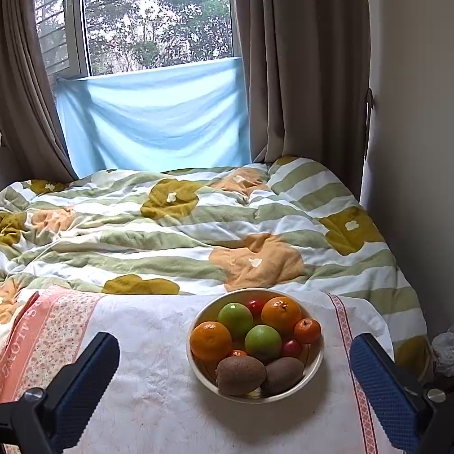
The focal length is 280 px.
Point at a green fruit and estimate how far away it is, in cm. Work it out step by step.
Pixel: (263, 342)
Endpoints: (247, 333), (280, 352)
Apparent span = √((280 − 247)² + (352 − 333)²) = 38 px
Physical span ≈ 5.3 cm
Depth = focal length × physical span / apparent span = 280 × 5.3 / 38 = 39.1 cm
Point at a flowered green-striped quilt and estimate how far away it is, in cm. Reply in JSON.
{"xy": [283, 225], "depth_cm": 89.4}
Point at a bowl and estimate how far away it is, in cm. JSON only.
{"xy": [310, 357], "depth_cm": 36.6}
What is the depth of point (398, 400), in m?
0.069
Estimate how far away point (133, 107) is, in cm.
131.3
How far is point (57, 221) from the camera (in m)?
1.010
